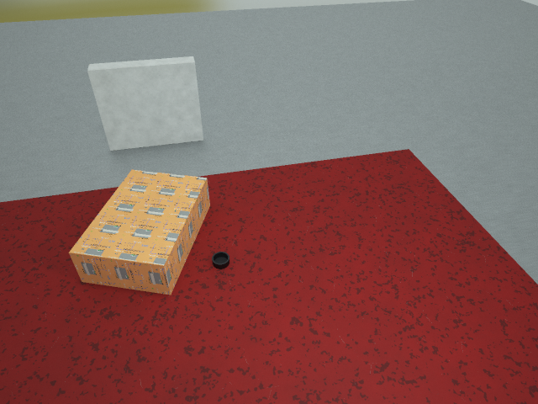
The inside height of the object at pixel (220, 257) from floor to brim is 1.2 centimeters.
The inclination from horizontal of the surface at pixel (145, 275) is 90 degrees.
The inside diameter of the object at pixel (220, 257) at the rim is 2.9 centimeters.
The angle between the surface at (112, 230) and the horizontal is 0 degrees.
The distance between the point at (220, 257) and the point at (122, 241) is 19.1 centimeters.
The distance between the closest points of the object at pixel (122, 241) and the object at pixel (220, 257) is 5.3 centimeters.
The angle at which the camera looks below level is 39 degrees.
